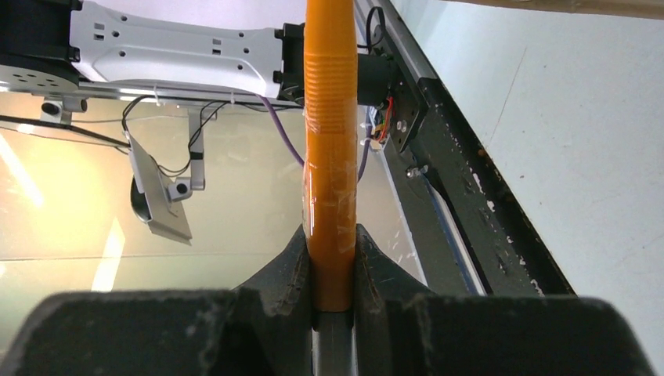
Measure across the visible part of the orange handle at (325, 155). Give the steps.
Real size ≈ 1.4 cm
Edges: (306, 155), (356, 155)
Apparent size = 356 - 306 = 50 px
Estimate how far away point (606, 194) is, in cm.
17.5
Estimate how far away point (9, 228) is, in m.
1.317
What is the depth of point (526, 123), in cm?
22.8
